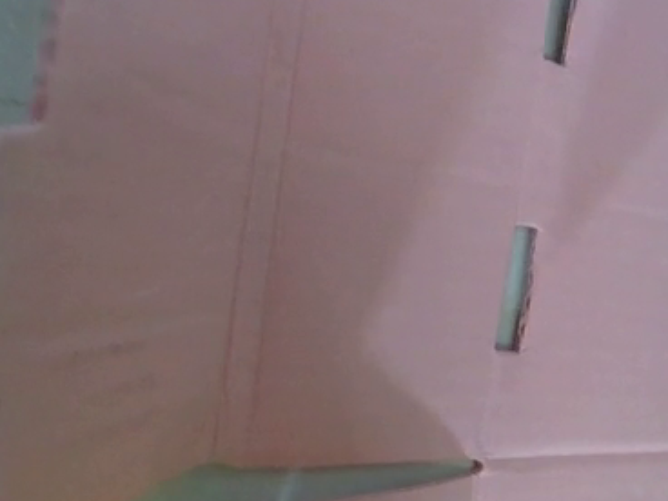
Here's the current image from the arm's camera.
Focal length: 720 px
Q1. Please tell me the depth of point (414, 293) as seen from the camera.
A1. Approximately 0.105 m.

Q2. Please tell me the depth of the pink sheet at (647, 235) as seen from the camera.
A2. Approximately 0.126 m.

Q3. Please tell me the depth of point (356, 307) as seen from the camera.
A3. Approximately 0.100 m.

